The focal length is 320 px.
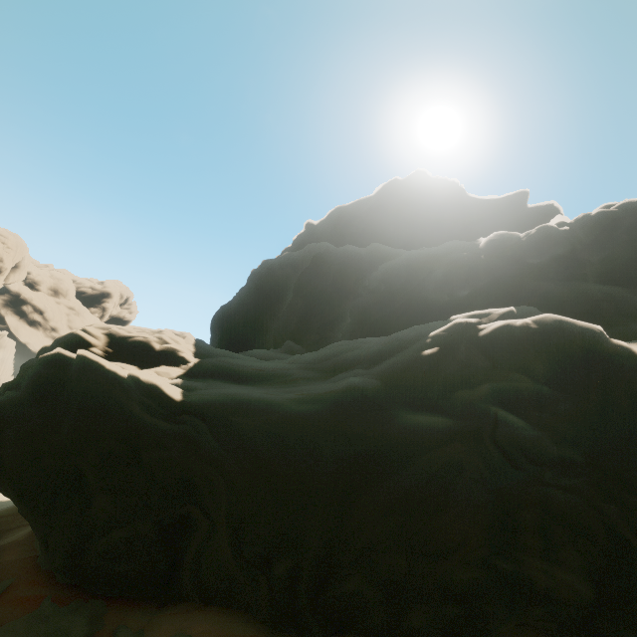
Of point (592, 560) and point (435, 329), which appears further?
point (435, 329)

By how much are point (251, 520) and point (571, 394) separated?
954cm

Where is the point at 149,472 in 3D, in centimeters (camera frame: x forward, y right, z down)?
(1048, -555, 506)

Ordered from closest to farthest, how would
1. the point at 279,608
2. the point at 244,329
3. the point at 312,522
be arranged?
the point at 312,522 → the point at 279,608 → the point at 244,329

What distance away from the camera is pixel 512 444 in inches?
303

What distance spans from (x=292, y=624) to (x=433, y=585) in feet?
12.4

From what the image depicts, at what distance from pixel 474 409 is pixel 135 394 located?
10383 mm

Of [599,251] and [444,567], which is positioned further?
[599,251]

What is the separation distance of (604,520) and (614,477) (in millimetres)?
1423

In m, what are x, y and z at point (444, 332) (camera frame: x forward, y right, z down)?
(11.68, 4.62, 0.53)

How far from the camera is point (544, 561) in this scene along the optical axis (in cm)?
770

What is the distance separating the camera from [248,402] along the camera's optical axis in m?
9.67

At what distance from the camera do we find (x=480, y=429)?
862 cm

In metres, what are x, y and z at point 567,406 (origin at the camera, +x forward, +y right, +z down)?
(8.28, 6.48, 2.29)

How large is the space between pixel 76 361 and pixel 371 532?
37.6 ft

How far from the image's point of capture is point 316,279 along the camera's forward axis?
2912cm

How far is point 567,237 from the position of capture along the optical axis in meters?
19.0

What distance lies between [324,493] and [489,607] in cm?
451

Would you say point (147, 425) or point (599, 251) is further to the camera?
point (599, 251)

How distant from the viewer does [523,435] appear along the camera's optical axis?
24.8 feet

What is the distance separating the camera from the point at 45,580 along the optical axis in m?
10.7

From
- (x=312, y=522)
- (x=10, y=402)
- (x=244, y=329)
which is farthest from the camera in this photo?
(x=244, y=329)

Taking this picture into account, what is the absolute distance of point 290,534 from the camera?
8.02 metres
